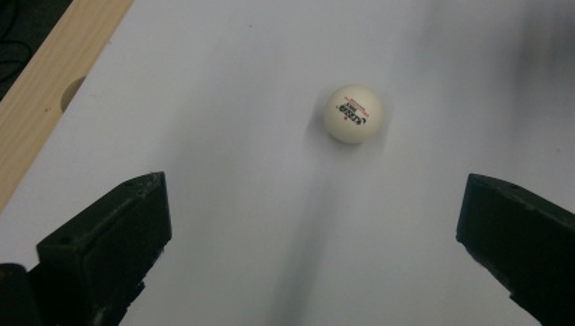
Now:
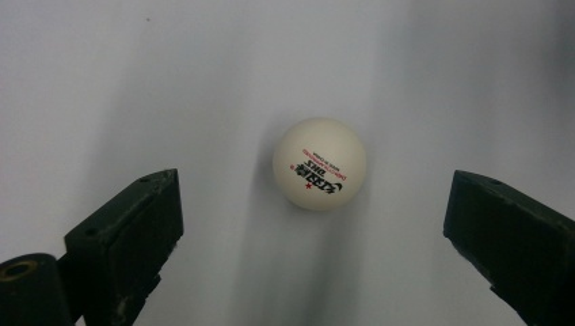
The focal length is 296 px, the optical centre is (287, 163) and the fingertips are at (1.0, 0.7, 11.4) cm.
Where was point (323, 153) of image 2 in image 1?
[356, 99]
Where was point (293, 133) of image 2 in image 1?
[339, 90]
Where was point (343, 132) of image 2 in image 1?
[370, 93]
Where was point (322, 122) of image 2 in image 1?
[357, 86]
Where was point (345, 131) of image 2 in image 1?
[371, 93]
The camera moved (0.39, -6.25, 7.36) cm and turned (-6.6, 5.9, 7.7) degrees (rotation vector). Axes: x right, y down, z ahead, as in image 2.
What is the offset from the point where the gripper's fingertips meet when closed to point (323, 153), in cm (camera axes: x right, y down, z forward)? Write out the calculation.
Same point in image 1: (356, 99)
Lens distortion: small
With the camera's turn undone = (356, 99) rotated by (6.6, -5.9, -7.7) degrees = (315, 57)
Disparity in y = 57 - 153 = -96 px
Pixels from centre = 57 - 163 = -106 px
Depth = (focal length × move down - pixels from centre × move ahead) / disparity = (296 × (-6.25) - (-106) × 7.36) / (-96) = (-1850 - (-780.16)) / (-96) = -1069.84 / (-96) = 11.1 cm
Right of the camera = (x - centre x) × depth / focal length = (323 - 287) × 11.1 / 296 = 1.3 cm
Down from the camera = (y - centre y) × depth / focal length = (153 - 163) × 11.1 / 296 = -0.4 cm
Offset = (right, down, depth) - fingertips = (1.3, -0.4, 11.1) - (1.0, 0.7, 11.4) = (0.3, -1.1, -0.3) cm
Would closing now pinch that exact spot? maybe
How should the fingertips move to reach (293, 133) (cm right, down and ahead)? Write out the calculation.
Same point in image 1: (339, 90)
Lens distortion: small
With the camera's turn undone = (339, 90) rotated by (6.6, -5.9, -7.7) degrees = (297, 49)
Disparity in y = 49 - 133 = -84 px
Pixels from centre = 49 - 163 = -114 px
Depth = (focal length × move down - pixels from centre × move ahead) / disparity = (296 × (-6.25) - (-114) × 7.36) / (-84) = (-1850 - (-839.04)) / (-84) = -1010.96 / (-84) = 12.0 cm
Right of the camera = (x - centre x) × depth / focal length = (293 - 287) × 12.0 / 296 = 0.2 cm
Down from the camera = (y - centre y) × depth / focal length = (133 - 163) × 12.0 / 296 = -1.2 cm
Offset = (right, down, depth) - fingertips = (0.2, -1.2, 12.0) - (1.0, 0.7, 11.4) = (-0.8, -1.9, 0.6) cm
Would closing now pinch that exact spot? maybe
